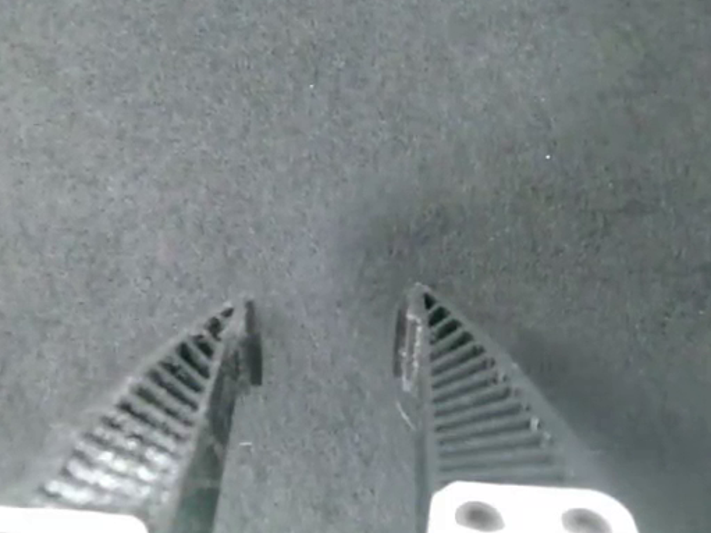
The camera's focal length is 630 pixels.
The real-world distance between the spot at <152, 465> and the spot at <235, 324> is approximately 1.4 inches.
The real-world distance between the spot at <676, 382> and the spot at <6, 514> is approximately 5.6 inches.
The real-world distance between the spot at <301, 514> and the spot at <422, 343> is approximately 2.7 inches.
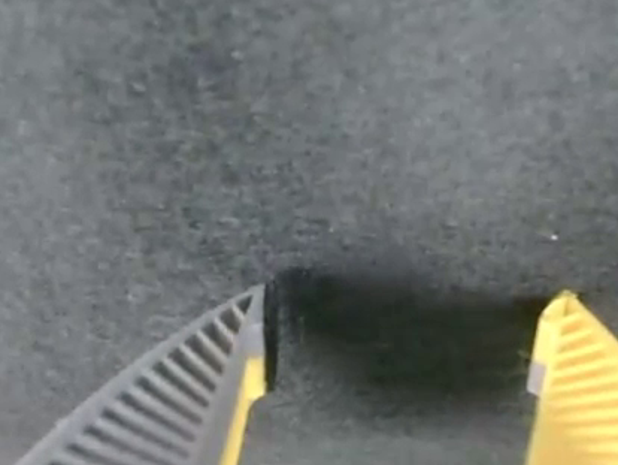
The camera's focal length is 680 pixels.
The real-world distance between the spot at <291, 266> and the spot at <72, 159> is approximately 1.7 inches.
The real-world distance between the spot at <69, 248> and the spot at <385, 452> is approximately 3.5 inches.
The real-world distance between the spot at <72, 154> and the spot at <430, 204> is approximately 2.4 inches.
